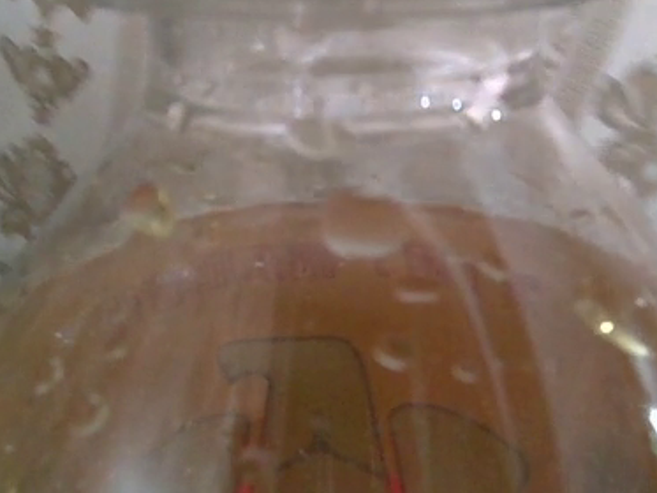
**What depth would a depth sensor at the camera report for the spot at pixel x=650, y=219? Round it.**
about 30 cm

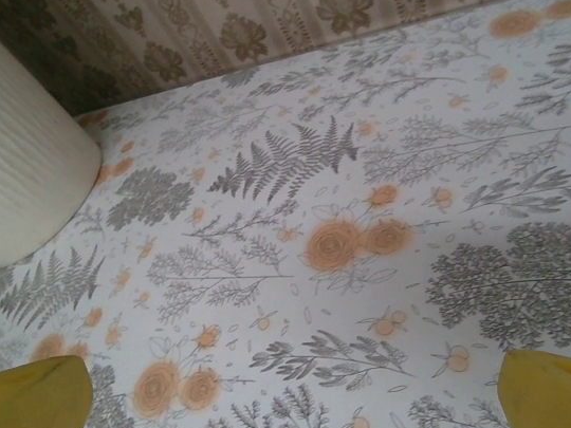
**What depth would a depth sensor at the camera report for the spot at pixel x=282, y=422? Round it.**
about 26 cm

